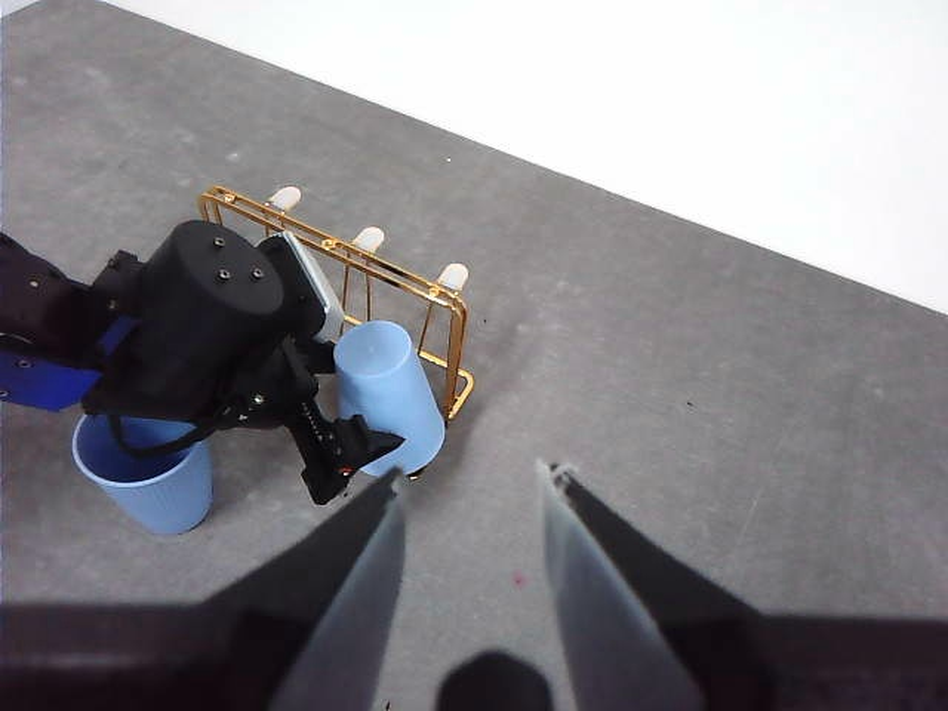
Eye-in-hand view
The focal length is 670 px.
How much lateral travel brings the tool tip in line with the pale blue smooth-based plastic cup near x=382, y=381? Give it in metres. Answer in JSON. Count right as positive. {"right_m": -0.071}
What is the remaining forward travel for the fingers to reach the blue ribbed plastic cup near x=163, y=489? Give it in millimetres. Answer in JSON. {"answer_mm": 281}
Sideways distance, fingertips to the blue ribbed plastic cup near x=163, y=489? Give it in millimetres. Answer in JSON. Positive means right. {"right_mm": -215}
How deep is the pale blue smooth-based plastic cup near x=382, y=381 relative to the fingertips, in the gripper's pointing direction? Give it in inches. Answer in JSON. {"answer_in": 12.5}
